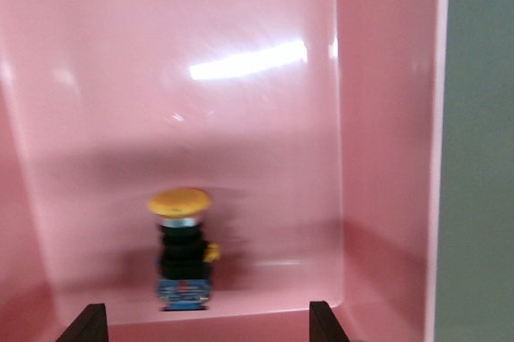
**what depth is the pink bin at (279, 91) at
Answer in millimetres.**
The camera sees the pink bin at (279, 91) at a depth of 230 mm.

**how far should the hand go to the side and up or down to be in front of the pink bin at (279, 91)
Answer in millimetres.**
Before approaching the pink bin at (279, 91), the arm must first move 44 mm right and 113 mm up.

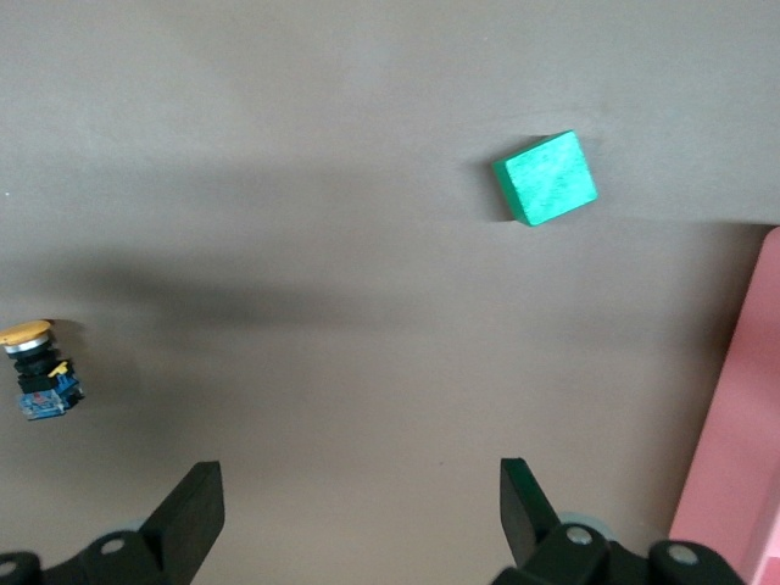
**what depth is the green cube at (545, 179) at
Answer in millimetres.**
The camera sees the green cube at (545, 179) at a depth of 310 mm.

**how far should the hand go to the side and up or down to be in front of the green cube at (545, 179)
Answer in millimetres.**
Before approaching the green cube at (545, 179), the arm must first move 113 mm right and 118 mm up.

